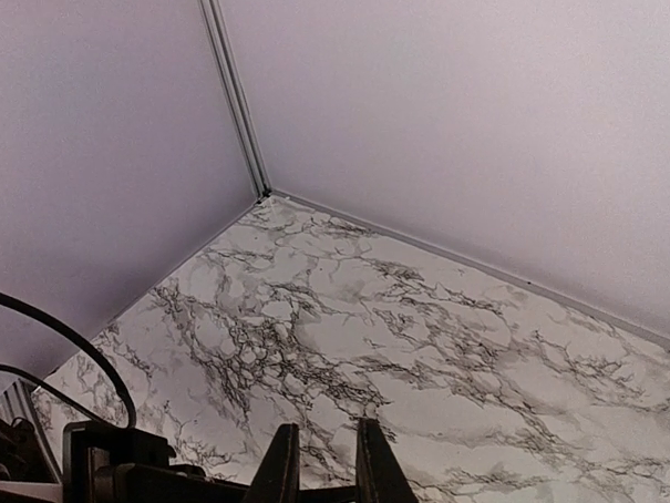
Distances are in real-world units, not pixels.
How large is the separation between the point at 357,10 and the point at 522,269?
1.628 ft

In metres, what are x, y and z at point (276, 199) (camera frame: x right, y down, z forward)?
(-0.136, -0.119, 0.873)

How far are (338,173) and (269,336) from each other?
14.04 inches

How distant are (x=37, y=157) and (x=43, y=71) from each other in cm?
15.1

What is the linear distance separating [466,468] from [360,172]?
53.7 centimetres

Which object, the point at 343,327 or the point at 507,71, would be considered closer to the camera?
the point at 507,71

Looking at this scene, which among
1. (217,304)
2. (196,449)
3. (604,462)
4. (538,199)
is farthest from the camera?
(217,304)

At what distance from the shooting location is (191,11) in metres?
0.64

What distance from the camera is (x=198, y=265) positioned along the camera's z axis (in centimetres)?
74.1

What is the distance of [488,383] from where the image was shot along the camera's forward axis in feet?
1.53

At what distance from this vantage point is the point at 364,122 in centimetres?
63.8

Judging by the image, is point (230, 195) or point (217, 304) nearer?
point (217, 304)

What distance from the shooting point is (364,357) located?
1.749 feet

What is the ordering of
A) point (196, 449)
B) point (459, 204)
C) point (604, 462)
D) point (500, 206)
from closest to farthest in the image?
point (604, 462) → point (196, 449) → point (500, 206) → point (459, 204)

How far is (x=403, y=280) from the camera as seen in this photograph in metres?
0.63

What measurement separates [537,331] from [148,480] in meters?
0.55

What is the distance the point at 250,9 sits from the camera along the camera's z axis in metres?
0.62

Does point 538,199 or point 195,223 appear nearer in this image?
point 538,199

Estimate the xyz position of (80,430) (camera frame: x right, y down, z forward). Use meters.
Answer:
(-0.094, 0.067, 0.109)

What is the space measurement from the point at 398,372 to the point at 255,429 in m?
0.21

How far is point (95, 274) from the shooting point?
660 millimetres

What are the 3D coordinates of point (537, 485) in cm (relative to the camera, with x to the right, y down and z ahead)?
(24.1, 27.6, 34.9)

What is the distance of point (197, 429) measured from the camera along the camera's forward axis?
47.6 centimetres
